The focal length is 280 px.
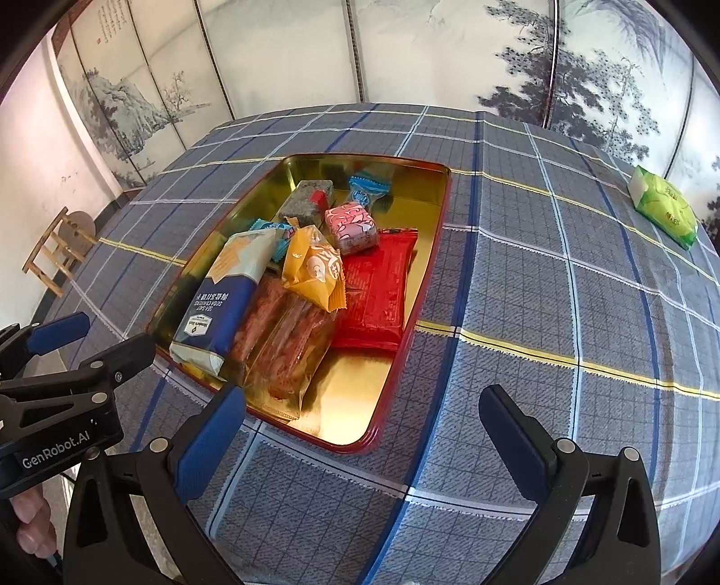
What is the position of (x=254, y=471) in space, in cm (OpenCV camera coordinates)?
(-6.9, 10.8, 14.7)

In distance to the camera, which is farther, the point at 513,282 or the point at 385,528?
the point at 513,282

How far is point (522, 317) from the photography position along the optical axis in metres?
0.184

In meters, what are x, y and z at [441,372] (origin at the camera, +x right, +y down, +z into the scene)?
(0.052, 0.044, 0.171)

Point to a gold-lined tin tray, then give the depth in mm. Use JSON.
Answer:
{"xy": [361, 396], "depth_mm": 169}

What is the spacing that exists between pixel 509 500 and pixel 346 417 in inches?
4.66

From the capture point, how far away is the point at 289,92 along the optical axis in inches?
25.28

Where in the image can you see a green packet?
(666, 210)

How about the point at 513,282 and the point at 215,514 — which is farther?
the point at 513,282

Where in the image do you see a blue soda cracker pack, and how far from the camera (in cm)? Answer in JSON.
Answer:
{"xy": [225, 297], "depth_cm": 17.6}

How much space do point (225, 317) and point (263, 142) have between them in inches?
16.28

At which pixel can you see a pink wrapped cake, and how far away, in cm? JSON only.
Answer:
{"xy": [353, 227], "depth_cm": 20.0}

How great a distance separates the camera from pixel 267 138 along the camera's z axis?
43.7 cm

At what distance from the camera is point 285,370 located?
151 millimetres

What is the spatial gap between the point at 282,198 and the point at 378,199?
0.105 m

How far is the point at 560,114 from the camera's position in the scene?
423mm

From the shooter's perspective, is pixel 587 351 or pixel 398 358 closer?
pixel 398 358

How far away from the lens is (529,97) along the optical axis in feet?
1.414

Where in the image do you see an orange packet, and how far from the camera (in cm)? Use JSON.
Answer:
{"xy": [314, 269], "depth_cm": 15.6}

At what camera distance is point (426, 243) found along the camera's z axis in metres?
0.233

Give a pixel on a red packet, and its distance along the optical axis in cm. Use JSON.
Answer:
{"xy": [372, 297], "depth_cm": 19.1}

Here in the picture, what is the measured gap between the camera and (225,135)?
523 mm
